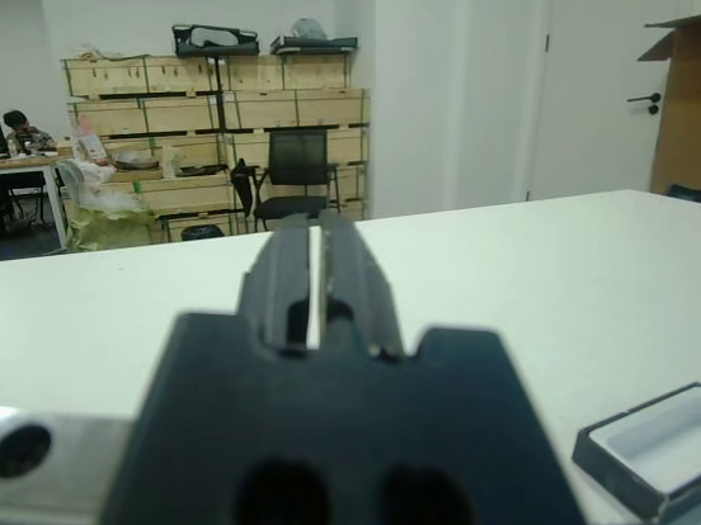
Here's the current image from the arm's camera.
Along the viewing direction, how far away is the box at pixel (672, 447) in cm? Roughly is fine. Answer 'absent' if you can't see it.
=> 22cm
